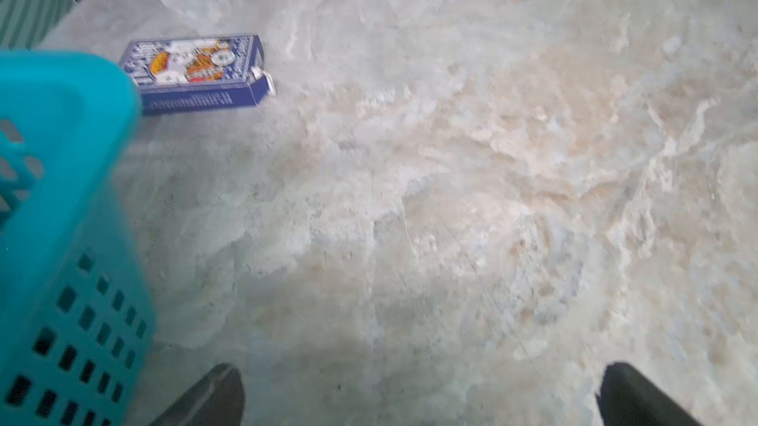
<question>To get the tool pointing straight at the blue playing-card box at [196, 74], which way do I go and by how much? A rough figure will do. Write numbers in words.</question>
<answer>left: fifteen centimetres and up: three centimetres</answer>
<question>To get the tool pointing straight at the teal basket at [18, 124], which way do I go and by how much? A rough figure will do. Write numbers in words.</question>
<answer>left: fourteen centimetres and up: four centimetres</answer>
<question>Forward distance along the tool axis, fingertips to the blue playing-card box at [196, 74]? A rough figure will do. Write numbers in words.</question>
<answer>eighteen centimetres</answer>
<question>Depth estimate for the teal basket at [18, 124], please. A rough figure will do. Write numbers in words.</question>
<answer>thirteen centimetres</answer>
